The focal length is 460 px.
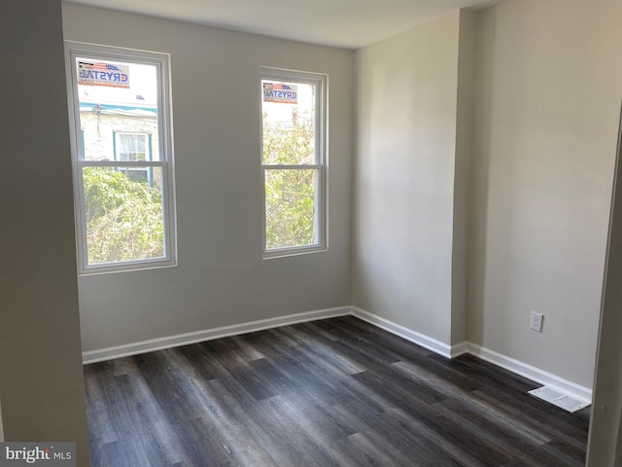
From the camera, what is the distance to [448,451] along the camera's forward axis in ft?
7.43

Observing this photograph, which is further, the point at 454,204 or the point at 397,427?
the point at 454,204

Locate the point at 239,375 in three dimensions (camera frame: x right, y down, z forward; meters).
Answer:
(-0.49, 0.97, 3.13)

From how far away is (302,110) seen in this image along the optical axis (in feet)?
13.4

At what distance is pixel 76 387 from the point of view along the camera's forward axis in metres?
1.62

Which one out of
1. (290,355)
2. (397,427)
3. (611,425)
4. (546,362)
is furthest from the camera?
(290,355)

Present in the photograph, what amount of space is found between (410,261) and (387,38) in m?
1.84

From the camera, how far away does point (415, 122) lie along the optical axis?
11.6ft

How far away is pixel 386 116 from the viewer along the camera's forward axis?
3.84m

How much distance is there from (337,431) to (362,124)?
2.67 m

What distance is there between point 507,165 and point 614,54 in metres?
0.85

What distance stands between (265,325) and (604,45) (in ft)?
10.2

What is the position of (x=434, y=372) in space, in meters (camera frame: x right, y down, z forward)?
(0.86, 0.96, 3.16)

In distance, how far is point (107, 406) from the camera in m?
2.70

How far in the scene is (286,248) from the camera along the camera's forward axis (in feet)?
13.5

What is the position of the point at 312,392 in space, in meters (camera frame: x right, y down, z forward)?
(0.01, 1.01, 2.90)

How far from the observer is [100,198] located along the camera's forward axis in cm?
329

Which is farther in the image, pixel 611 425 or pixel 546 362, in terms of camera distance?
pixel 546 362

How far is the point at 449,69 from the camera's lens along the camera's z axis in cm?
322

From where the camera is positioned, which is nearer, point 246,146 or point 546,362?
point 546,362

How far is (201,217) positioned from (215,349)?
1041 mm

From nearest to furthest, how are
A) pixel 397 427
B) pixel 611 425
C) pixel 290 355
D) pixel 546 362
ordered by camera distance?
pixel 611 425
pixel 397 427
pixel 546 362
pixel 290 355

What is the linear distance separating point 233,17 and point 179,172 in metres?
1.19
